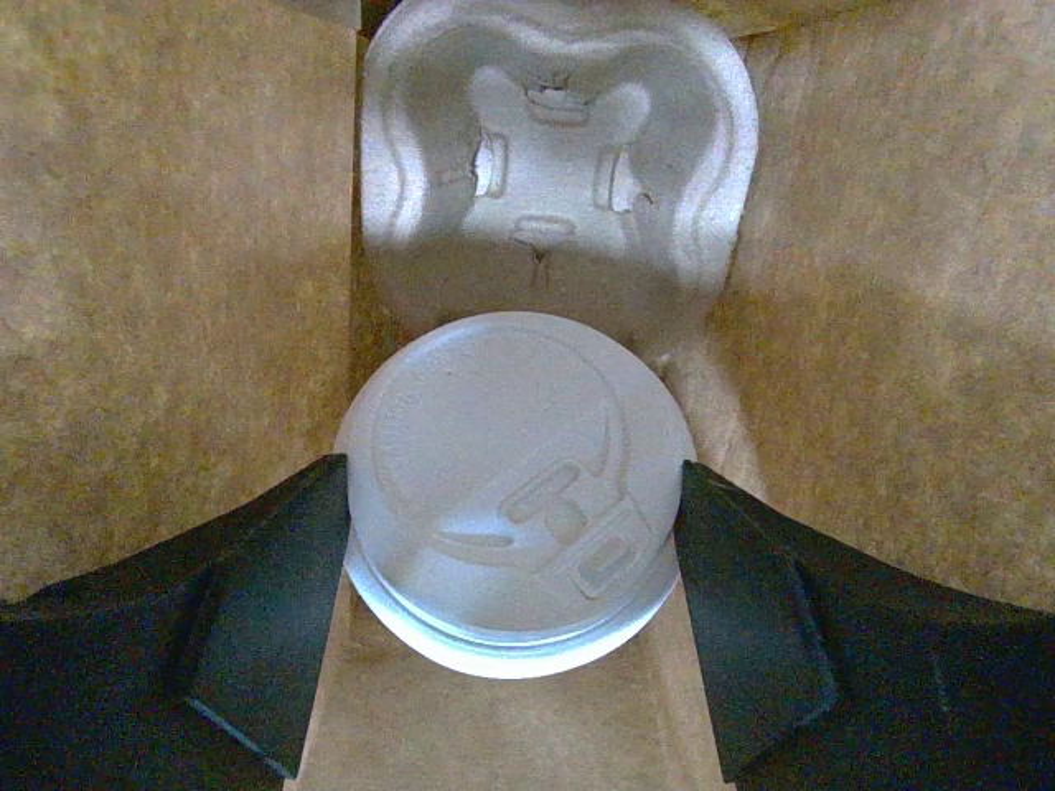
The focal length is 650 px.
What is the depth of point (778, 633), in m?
0.089
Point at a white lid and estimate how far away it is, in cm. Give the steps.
Location: (515, 445)
Opposite edges: (515, 313), (515, 676)
Size in pixels = 676 - 313 = 363 px
Actual size: about 7.7 cm
Distance from the camera = focal length * actual size / size in pixels = 650 * 7.7 / 363 = 13.8 cm
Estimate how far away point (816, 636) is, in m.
0.078
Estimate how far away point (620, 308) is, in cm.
22.7
